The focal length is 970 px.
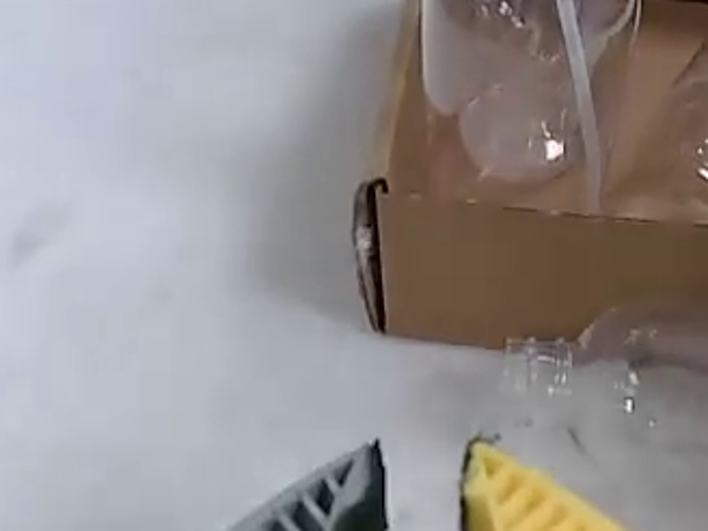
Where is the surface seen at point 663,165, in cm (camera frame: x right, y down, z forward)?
(9.7, -3.1, 29.7)

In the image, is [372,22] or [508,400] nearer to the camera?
[508,400]

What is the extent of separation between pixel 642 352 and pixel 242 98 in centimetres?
16.7

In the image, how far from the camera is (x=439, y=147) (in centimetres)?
27.1

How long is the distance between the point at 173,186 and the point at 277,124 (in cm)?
4.1

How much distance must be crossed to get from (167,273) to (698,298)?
0.501ft

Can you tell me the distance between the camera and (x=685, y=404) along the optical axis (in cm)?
24.9

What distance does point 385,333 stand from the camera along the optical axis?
0.897ft

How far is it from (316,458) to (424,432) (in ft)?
0.09

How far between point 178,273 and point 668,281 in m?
0.14

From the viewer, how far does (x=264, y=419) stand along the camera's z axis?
25.9 centimetres

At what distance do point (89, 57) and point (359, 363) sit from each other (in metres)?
0.17

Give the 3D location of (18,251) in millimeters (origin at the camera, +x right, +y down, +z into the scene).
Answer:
(-100, -4, 307)

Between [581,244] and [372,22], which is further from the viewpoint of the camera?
[372,22]

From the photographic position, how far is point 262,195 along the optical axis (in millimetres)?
313

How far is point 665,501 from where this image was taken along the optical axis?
0.23 meters

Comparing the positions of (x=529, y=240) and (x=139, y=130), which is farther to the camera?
(x=139, y=130)

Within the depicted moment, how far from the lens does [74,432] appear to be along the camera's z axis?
0.863ft

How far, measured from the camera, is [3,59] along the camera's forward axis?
367 mm

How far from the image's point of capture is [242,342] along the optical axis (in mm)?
277

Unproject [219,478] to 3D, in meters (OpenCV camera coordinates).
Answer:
(-0.034, 0.054, 0.250)
